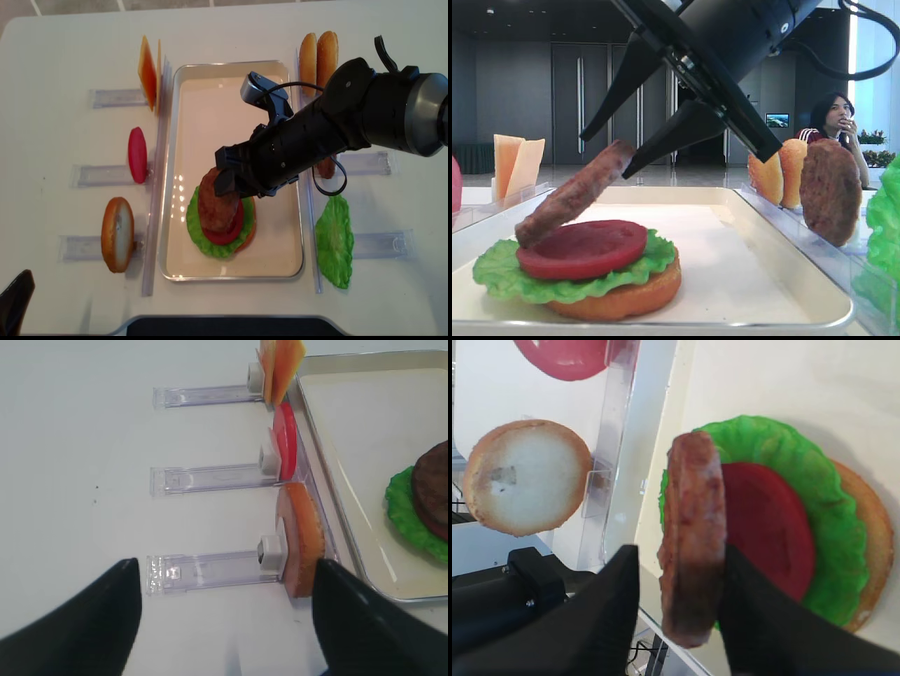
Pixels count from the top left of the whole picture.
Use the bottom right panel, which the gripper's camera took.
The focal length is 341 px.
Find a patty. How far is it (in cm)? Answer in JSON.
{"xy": [693, 543], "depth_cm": 11.1}
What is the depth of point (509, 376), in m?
0.404
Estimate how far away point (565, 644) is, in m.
0.061
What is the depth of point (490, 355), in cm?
43.3
